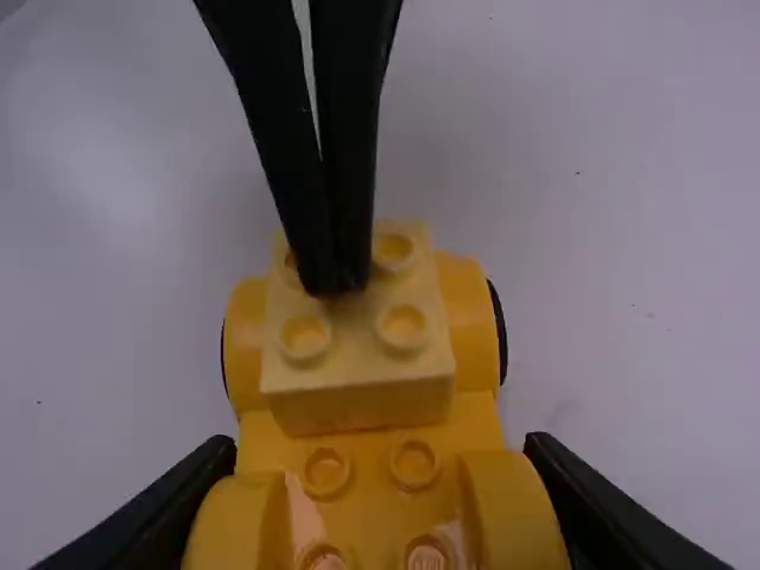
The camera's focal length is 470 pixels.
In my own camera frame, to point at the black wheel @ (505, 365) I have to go up.
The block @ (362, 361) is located 3 centimetres from the end effector's fingertips.
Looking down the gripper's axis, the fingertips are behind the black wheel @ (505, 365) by 2 centimetres.
